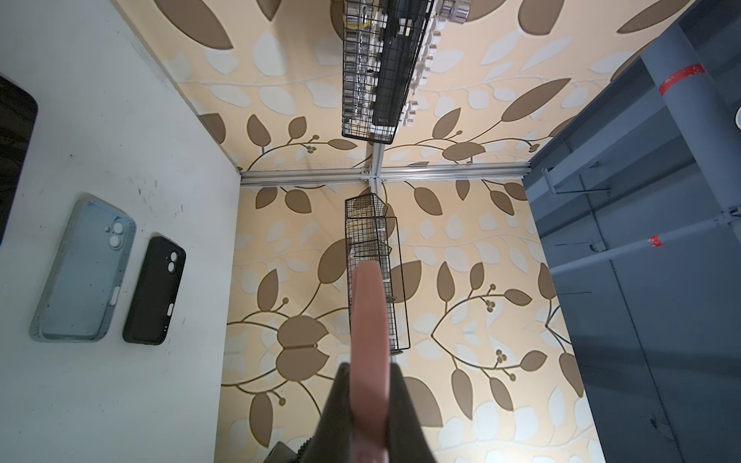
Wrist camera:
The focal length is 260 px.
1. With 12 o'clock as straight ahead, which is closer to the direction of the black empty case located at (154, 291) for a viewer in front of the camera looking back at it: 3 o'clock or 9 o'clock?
3 o'clock
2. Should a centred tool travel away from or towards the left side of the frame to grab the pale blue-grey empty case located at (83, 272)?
towards
